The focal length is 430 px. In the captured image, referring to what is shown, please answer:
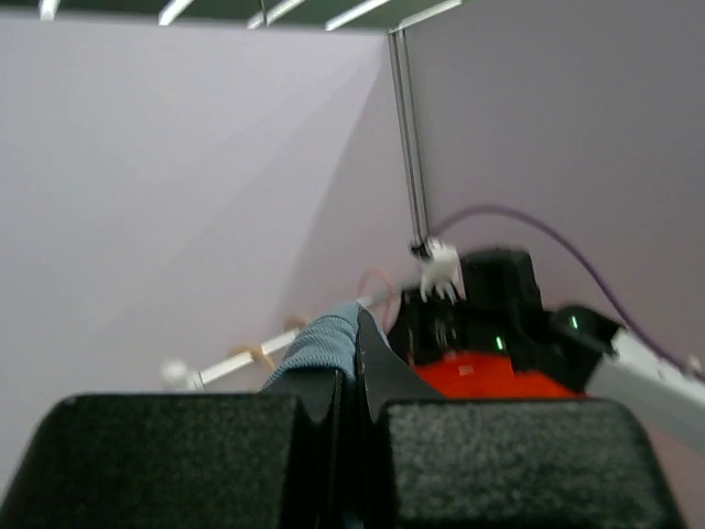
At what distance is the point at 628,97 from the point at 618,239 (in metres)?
0.210

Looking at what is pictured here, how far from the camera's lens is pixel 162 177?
63.7 centimetres

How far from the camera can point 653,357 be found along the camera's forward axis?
1.237ft

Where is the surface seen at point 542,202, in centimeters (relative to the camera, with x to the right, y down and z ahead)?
(32.7, -11.5, 75.2)

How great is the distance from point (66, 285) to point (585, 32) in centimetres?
82.4

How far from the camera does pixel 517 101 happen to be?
745 millimetres

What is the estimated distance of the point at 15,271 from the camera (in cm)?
53.3

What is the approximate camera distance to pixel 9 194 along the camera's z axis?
52.6cm

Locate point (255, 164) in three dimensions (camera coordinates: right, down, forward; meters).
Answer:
(-0.171, -0.174, 0.724)

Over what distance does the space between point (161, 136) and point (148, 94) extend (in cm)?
6.1

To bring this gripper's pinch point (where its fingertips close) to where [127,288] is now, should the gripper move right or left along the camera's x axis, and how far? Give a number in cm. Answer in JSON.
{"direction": "left", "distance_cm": 32.4}

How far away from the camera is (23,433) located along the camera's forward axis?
534 millimetres

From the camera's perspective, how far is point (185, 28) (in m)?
0.648

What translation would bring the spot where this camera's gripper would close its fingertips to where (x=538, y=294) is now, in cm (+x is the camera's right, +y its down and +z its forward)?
(19.1, 1.0, 29.8)

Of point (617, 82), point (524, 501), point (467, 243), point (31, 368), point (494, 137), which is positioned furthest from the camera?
point (467, 243)

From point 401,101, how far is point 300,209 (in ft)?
1.152

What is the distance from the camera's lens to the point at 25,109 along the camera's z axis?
1.763ft

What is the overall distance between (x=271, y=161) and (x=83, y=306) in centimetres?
36.5

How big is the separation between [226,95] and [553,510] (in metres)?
0.761

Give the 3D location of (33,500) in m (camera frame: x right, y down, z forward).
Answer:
(-0.022, 0.016, 0.030)

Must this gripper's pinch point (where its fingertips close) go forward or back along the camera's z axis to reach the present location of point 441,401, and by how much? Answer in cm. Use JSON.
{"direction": "back", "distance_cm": 11.5}

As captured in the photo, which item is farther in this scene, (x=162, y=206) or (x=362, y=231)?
(x=362, y=231)

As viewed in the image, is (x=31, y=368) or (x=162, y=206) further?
(x=162, y=206)

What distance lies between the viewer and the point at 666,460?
0.721m

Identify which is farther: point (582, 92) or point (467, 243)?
point (467, 243)

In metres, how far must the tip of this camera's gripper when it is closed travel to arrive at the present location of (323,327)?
0.026

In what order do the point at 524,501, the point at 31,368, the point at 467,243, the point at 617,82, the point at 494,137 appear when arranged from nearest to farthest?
the point at 524,501 < the point at 31,368 < the point at 617,82 < the point at 494,137 < the point at 467,243
